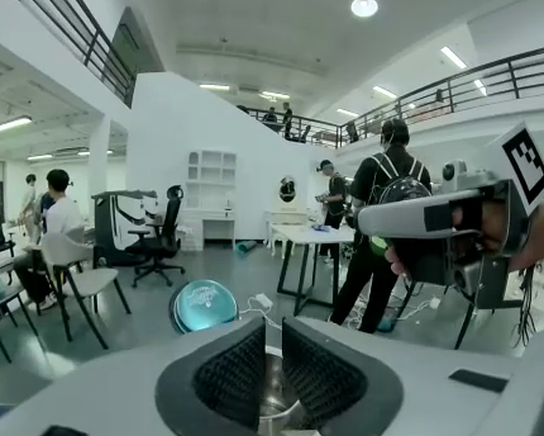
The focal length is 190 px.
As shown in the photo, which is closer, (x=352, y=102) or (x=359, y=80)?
(x=359, y=80)

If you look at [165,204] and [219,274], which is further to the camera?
[165,204]

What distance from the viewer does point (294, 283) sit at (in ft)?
8.405

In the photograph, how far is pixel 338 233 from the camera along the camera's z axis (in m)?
1.899

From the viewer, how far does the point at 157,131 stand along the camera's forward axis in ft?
11.751

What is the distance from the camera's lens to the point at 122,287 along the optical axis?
1914 millimetres

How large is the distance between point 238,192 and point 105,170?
8.671 ft

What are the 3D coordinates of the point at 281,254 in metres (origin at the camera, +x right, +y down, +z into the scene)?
(0.197, 0.750, 3.919)

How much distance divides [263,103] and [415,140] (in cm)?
695.1

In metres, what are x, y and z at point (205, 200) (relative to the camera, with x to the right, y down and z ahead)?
(-1.395, -0.365, 3.901)

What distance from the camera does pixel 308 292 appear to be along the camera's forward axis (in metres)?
2.239

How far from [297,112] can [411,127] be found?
21.222 ft

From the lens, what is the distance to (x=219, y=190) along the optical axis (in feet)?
12.996

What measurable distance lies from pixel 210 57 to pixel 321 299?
8.242 meters

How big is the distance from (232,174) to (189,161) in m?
0.941

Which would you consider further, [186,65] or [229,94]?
[229,94]

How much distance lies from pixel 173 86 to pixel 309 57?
4.788 meters

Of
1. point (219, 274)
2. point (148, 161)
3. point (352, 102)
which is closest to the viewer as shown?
point (219, 274)

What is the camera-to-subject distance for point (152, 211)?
336.9cm

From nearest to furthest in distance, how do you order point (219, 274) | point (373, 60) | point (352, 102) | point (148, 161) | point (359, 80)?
1. point (219, 274)
2. point (148, 161)
3. point (373, 60)
4. point (359, 80)
5. point (352, 102)

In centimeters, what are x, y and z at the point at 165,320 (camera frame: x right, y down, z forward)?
(-99.4, 93.9, 150.8)

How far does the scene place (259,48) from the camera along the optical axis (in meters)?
5.328

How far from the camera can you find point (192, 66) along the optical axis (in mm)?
6137
